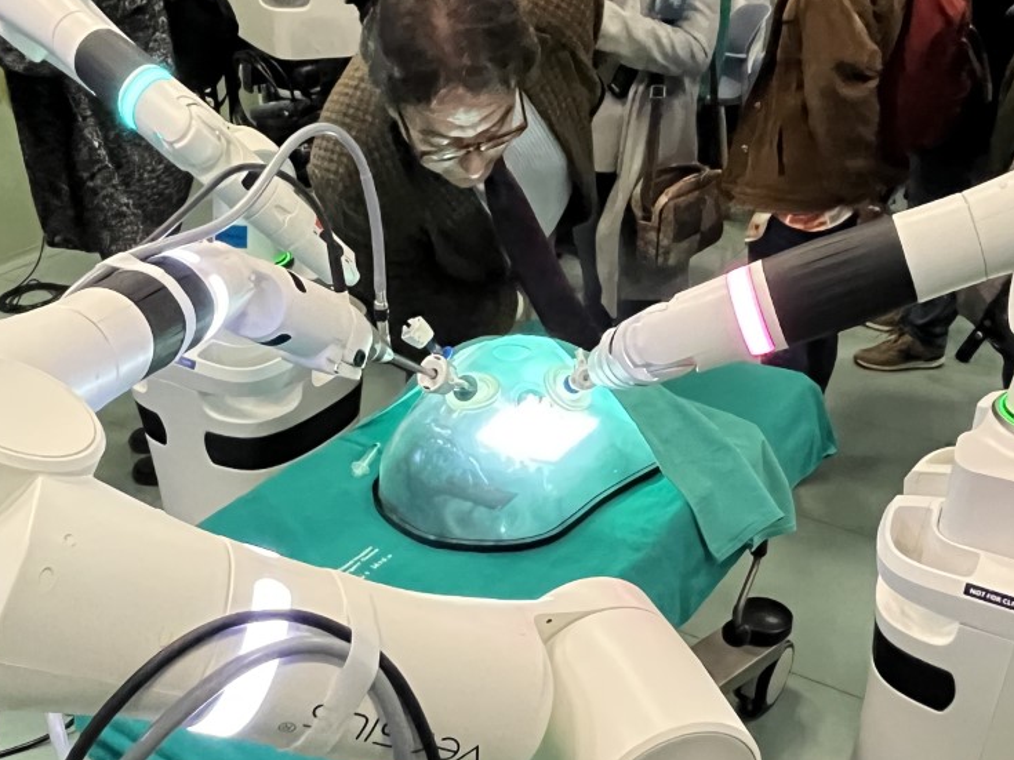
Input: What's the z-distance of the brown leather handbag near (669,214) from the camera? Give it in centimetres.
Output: 288.6
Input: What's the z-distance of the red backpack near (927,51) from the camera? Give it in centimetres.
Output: 263.7
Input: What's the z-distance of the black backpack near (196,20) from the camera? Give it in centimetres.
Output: 320.3
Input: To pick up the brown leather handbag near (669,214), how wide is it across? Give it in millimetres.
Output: 224
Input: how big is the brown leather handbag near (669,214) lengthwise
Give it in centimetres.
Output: 49.1
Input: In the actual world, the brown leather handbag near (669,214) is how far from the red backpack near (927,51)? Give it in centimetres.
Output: 61.7
